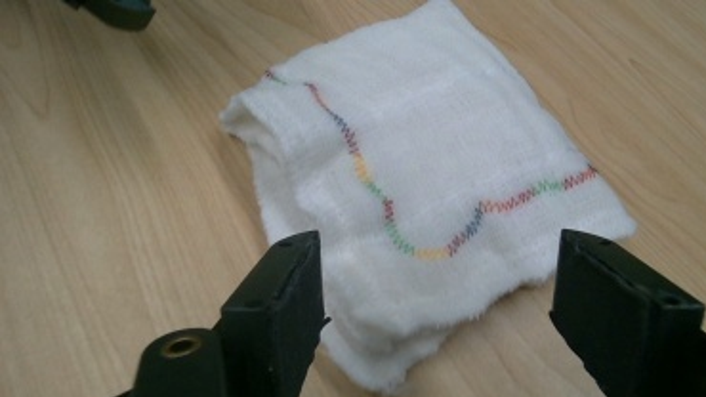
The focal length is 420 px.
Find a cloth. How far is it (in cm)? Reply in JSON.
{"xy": [416, 159], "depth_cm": 16.8}
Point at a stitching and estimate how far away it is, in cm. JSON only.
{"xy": [548, 186], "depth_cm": 18.1}
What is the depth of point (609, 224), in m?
0.187
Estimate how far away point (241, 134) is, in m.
0.183
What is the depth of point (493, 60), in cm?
19.8
